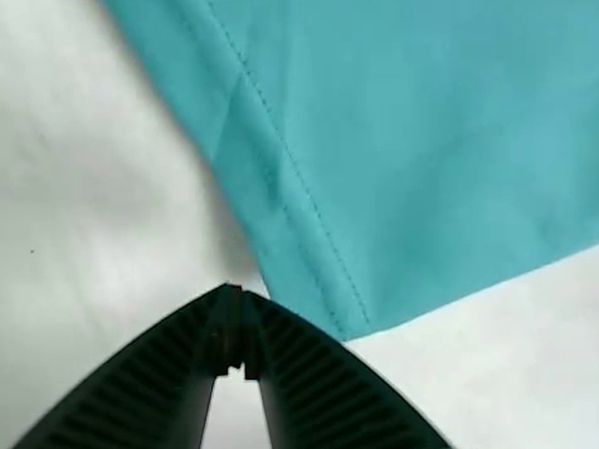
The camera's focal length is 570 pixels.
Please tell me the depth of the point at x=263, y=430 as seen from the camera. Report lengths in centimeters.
roughly 18.1 cm
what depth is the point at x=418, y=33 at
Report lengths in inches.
roughly 5.2 in
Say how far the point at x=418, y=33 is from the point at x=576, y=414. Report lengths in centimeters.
roughly 13.0 cm
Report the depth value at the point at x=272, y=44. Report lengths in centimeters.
roughly 13.1 cm
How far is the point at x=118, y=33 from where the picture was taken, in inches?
roughly 5.0 in
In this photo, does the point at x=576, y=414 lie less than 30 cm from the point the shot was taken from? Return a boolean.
true
